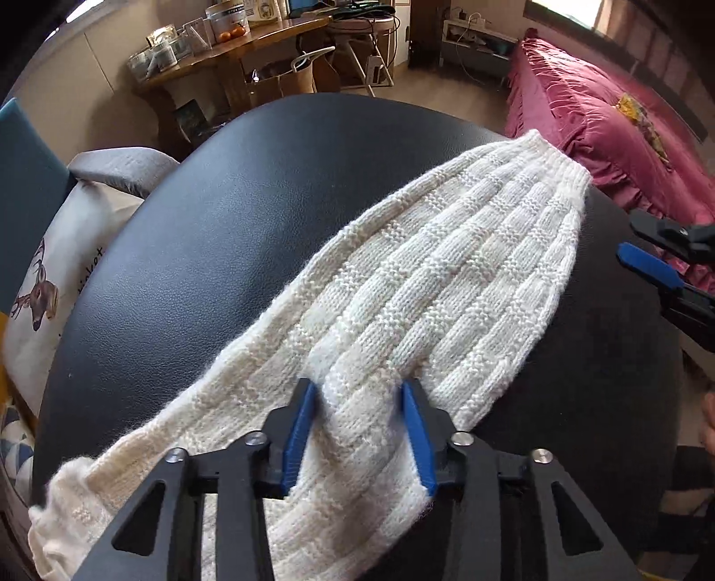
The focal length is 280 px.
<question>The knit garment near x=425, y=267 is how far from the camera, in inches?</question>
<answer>Maybe 5.3 inches.</answer>
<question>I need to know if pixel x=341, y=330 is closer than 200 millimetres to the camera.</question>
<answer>Yes.</answer>
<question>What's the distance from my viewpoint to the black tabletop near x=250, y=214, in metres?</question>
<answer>0.169 metres.</answer>
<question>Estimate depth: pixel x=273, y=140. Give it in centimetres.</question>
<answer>The depth is 20.3 centimetres.</answer>
